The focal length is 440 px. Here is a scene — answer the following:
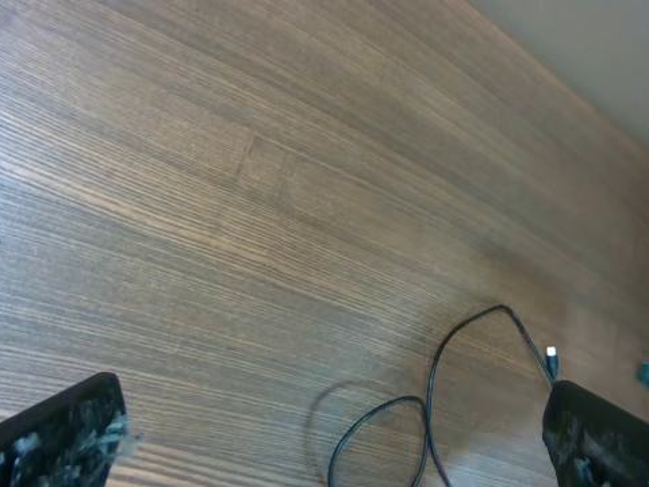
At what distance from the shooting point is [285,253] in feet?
1.097

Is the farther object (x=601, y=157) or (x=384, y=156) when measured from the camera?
(x=601, y=157)

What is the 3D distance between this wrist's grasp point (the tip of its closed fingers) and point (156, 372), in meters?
0.217

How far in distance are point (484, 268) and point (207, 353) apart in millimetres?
277

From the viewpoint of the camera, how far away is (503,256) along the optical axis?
44.5 cm

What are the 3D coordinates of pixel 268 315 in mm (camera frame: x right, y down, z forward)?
(-40, 52, 319)

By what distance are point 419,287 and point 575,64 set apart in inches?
15.73

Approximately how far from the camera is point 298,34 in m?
0.380

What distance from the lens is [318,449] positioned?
12.45 inches

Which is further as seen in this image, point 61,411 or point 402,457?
point 402,457

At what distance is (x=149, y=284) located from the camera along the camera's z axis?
0.286m

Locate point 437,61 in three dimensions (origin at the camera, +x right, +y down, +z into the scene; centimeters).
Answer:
(11.9, -19.1, 45.6)

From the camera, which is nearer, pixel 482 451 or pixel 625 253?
pixel 482 451

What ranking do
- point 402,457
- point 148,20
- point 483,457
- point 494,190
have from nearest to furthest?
1. point 148,20
2. point 402,457
3. point 483,457
4. point 494,190

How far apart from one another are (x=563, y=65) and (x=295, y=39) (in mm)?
384

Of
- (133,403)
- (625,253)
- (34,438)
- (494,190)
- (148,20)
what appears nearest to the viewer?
(34,438)

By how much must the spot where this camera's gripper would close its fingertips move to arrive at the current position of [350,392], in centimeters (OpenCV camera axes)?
(1.8, 8.1, 24.1)

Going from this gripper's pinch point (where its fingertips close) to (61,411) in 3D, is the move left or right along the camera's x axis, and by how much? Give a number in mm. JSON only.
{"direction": "left", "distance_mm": 47}

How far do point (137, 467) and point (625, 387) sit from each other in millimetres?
526

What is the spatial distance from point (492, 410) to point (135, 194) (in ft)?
1.161

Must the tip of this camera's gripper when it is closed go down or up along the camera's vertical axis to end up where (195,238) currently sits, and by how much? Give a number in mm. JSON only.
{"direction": "up", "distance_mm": 37}

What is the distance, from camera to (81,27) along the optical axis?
29.8cm

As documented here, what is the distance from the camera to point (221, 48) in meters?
0.343

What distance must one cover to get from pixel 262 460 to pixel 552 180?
439 mm

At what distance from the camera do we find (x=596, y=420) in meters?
0.076

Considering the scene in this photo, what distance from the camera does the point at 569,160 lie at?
535 millimetres

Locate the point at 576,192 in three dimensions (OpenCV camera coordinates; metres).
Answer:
(0.313, -0.063, 0.530)
